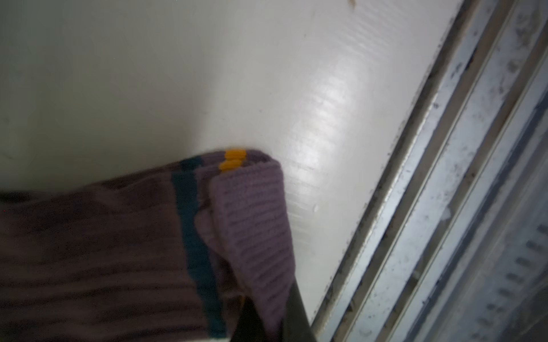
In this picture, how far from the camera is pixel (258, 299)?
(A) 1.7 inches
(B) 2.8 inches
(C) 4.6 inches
B
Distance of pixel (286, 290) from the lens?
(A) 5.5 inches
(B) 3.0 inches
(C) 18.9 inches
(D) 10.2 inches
B
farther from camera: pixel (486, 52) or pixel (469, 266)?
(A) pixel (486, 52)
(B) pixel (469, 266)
B
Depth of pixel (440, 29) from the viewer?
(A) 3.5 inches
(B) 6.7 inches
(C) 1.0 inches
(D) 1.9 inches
A
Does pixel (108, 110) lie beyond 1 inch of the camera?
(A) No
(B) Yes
B
